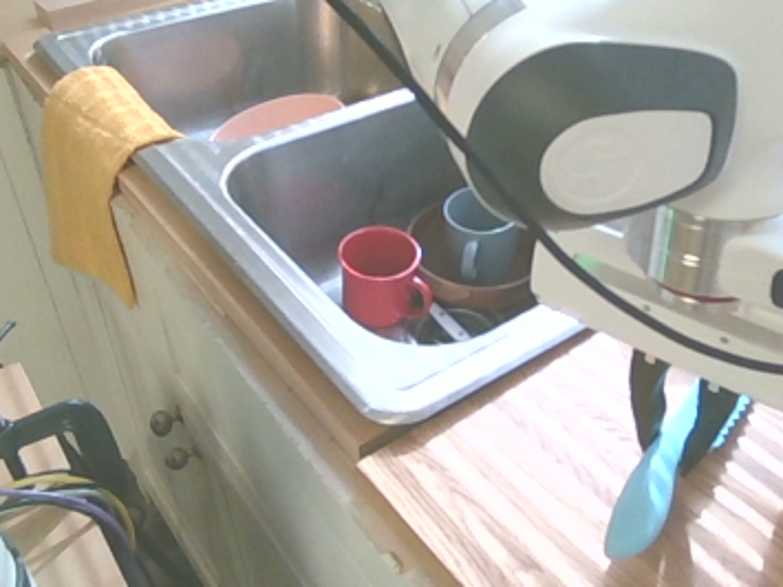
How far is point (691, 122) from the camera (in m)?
0.328
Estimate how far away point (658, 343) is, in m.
0.481
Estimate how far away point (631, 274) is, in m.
0.471
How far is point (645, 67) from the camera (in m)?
0.320
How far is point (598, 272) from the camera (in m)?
0.487
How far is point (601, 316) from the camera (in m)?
0.500
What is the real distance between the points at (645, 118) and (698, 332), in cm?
17.7
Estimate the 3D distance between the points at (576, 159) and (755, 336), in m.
0.173
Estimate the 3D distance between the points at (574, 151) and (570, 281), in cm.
18.6
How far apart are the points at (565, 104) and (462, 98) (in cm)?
4.6
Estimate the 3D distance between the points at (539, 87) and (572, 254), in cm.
19.1
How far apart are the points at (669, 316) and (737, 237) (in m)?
0.089
